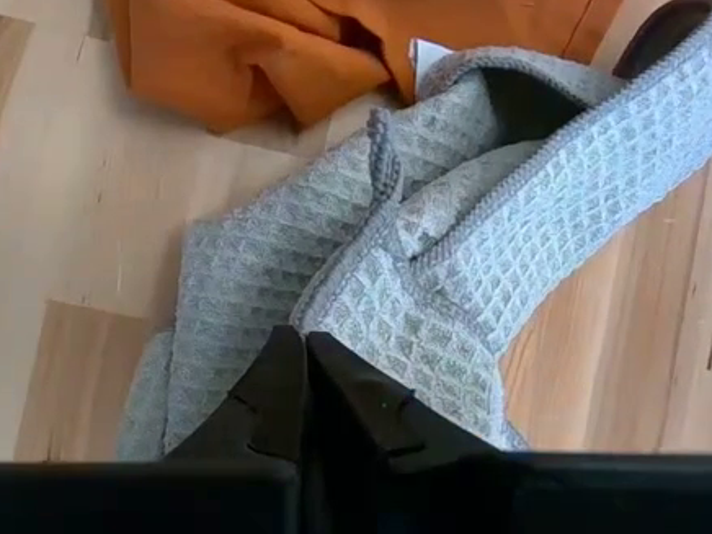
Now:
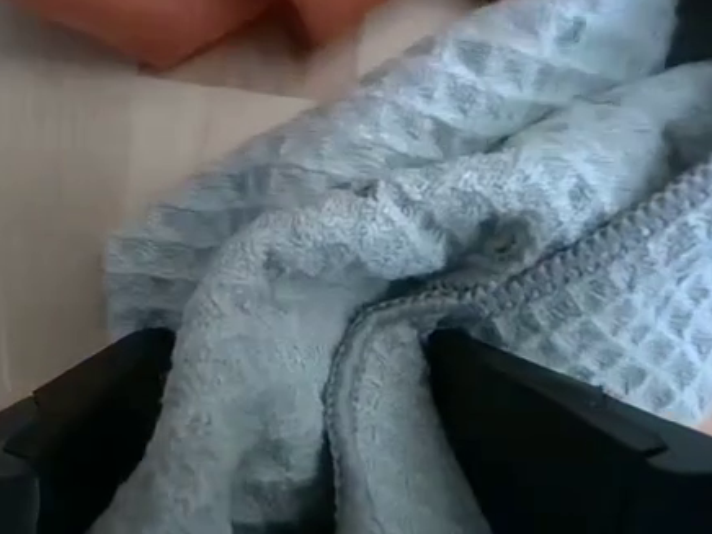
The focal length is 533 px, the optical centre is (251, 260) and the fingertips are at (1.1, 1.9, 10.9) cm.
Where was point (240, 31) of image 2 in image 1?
[263, 119]
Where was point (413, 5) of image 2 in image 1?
[358, 107]
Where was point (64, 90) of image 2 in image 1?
[166, 139]
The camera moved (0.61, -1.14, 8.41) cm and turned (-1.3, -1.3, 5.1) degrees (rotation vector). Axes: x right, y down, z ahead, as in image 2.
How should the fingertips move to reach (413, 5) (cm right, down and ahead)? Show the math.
In image 1: (358, 107)
Lens distortion: small
With the camera's turn undone = (358, 107) rotated by (1.3, 1.3, -5.1) degrees = (357, 84)
Parallax in y = 84 - 5 = 79 px
Pixels from centre = 84 - 260 = -176 px
Depth = (focal length × move down - pixels from centre × move ahead) / parallax = (533 × (-1.14) - (-176) × 8.41) / 79 = (-607.62 - (-1480.16)) / 79 = 872.54 / 79 = 11.0 cm
Right of the camera = (x - centre x) × depth / focal length = (413 - 251) × 11.0 / 533 = 3.3 cm
Down from the camera = (y - centre y) × depth / focal length = (5 - 260) × 11.0 / 533 = -5.3 cm
Offset = (right, down, depth) - fingertips = (3.3, -5.3, 11.0) - (1.1, 1.9, 10.9) = (2.2, -7.2, 0.1) cm
Would the fingertips close on that exact spot? no
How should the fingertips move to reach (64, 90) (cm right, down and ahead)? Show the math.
In image 1: (166, 139)
Lens distortion: small
With the camera's turn undone = (166, 139) rotated by (1.3, 1.3, -5.1) degrees = (167, 134)
Parallax in x = 167 - 64 = 103 px
Pixels from centre = 167 - 251 = -84 px
Depth = (focal length × move right - pixels from centre × move ahead) / parallax = (533 × 0.61 - (-84) × 8.41) / 103 = (325.13 - (-706.44)) / 103 = 1031.57 / 103 = 10.0 cm
Right of the camera = (x - centre x) × depth / focal length = (64 - 251) × 10.0 / 533 = -3.5 cm
Down from the camera = (y - centre y) × depth / focal length = (90 - 260) × 10.0 / 533 = -3.2 cm
Offset = (right, down, depth) - fingertips = (-3.5, -3.2, 10.0) - (1.1, 1.9, 10.9) = (-4.6, -5.1, -0.9) cm
Would the fingertips close on that exact spot? no
